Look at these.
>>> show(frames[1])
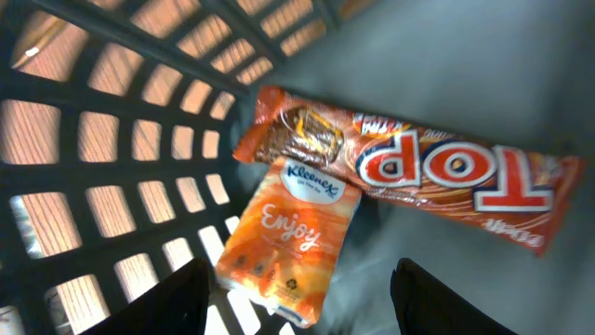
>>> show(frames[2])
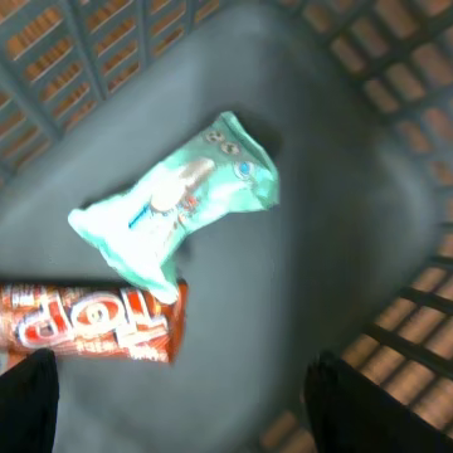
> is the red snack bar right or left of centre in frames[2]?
left
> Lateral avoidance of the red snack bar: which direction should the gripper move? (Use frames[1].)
left
